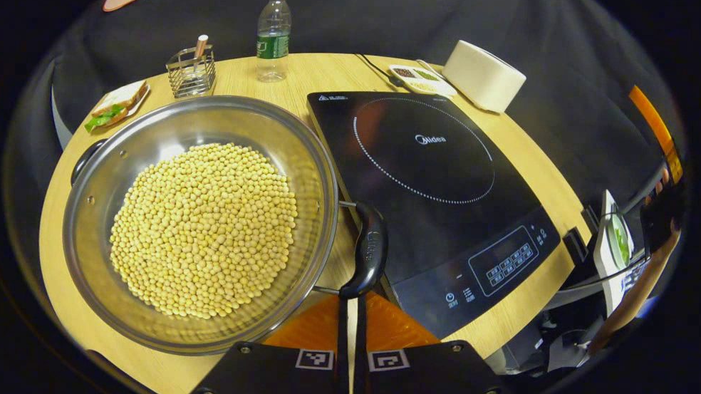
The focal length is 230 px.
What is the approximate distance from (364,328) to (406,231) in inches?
3.99

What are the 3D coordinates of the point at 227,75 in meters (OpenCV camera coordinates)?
(-0.268, -0.297, 0.377)

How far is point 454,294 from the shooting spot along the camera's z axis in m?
0.146

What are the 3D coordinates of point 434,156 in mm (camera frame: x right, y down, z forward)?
(92, -50, 234)

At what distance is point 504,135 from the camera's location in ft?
1.378

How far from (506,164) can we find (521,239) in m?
0.132

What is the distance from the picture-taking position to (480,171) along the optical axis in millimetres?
237

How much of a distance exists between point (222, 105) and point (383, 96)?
0.213 metres

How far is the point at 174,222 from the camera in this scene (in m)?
0.166

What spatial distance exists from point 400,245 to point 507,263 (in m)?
0.114

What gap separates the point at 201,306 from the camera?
132mm

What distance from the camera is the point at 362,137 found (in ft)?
0.752

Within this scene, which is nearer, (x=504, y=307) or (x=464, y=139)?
(x=504, y=307)

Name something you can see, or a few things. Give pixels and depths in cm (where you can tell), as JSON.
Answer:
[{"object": "steel pot", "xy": [103, 172]}, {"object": "white box", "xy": [482, 75], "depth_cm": 41.6}, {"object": "divided dish", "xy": [420, 78], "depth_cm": 46.0}, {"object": "wire holder", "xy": [191, 73]}, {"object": "water bottle", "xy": [273, 37]}, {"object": "sandwich plate", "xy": [117, 108]}]

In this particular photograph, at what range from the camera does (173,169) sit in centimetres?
19.1

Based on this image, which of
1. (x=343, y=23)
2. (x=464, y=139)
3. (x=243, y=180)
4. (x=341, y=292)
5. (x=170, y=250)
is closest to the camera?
(x=341, y=292)

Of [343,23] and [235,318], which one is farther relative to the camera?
[343,23]

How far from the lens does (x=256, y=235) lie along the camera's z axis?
0.182 metres
